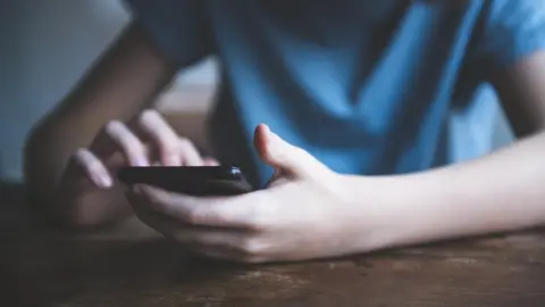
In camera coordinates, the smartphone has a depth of 812 millimeters.
